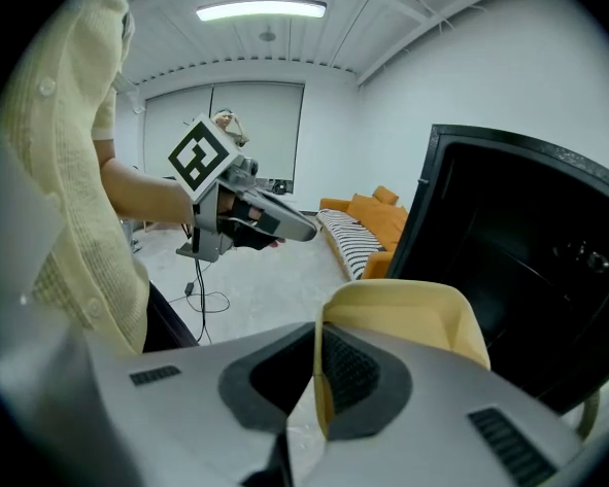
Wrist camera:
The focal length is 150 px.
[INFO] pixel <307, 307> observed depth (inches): 43
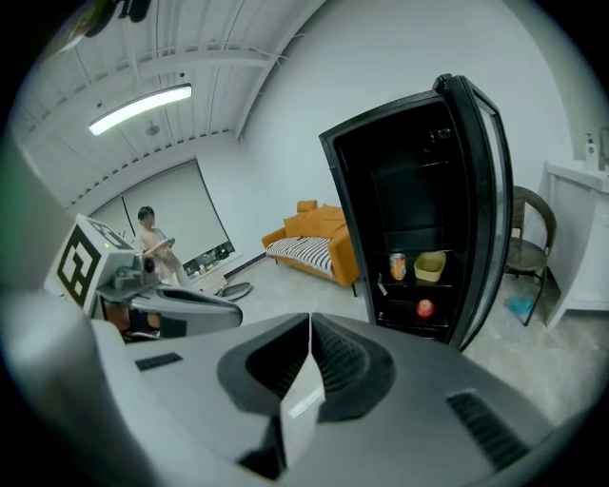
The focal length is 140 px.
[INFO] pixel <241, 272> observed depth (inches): 103
